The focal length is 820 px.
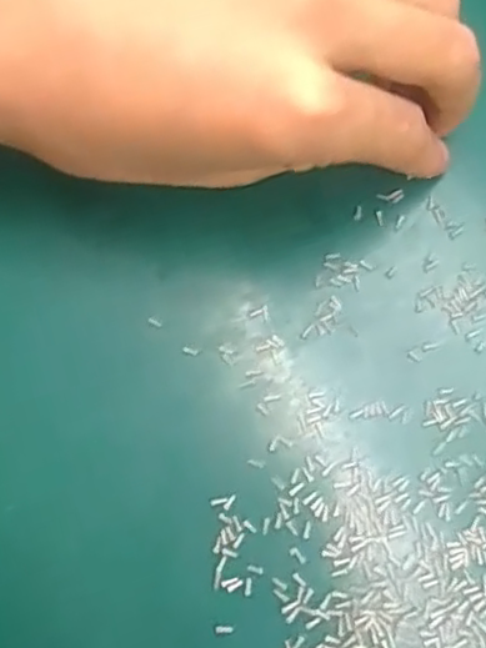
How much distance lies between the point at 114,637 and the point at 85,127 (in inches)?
5.13

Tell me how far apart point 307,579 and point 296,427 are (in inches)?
1.54

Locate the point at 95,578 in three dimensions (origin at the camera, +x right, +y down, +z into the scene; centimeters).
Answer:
(-3.8, 6.5, 22.9)

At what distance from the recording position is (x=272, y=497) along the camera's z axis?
22.8 cm

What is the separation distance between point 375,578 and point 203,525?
0.05 m

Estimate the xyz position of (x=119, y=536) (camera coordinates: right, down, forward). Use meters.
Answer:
(-0.032, 0.055, 0.230)

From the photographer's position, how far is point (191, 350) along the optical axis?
0.783 ft

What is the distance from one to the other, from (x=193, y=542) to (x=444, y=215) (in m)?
0.12

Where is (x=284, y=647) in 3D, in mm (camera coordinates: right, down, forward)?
(11, 82, 221)

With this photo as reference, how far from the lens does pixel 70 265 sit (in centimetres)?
24.5

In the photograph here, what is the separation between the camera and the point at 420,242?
240mm

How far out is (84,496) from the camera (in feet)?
0.76

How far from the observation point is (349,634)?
0.724ft

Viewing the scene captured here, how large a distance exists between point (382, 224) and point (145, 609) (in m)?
0.12

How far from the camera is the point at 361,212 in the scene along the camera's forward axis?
0.793ft

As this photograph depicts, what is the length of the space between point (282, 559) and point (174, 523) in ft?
0.10

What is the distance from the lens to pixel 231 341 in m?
0.24

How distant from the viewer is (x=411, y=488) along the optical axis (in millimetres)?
226
